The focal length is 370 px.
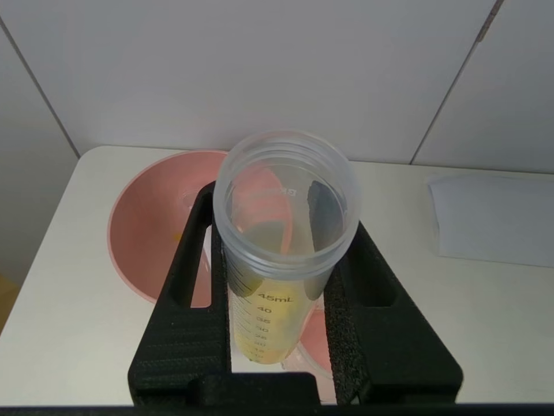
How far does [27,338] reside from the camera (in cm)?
31.0

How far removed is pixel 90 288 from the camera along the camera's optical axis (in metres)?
0.338

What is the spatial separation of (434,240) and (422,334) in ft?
1.107

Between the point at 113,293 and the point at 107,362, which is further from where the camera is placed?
the point at 113,293

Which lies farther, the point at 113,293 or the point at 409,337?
the point at 113,293

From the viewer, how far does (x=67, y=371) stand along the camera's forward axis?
11.83 inches

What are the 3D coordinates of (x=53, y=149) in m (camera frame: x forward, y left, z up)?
(0.436, 0.279, 0.072)

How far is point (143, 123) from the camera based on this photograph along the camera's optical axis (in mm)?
396

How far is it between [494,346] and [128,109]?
408 millimetres

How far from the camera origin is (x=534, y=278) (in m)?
0.370

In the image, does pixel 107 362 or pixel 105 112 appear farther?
pixel 105 112

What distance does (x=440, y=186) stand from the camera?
0.412 meters

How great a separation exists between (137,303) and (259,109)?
223 mm

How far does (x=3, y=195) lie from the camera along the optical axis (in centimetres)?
53.4

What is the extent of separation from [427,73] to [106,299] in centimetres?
35.5

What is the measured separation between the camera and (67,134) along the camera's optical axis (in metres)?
0.414

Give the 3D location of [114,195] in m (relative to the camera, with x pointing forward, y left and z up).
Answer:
(0.393, 0.179, 0.014)

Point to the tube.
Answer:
(272,312)
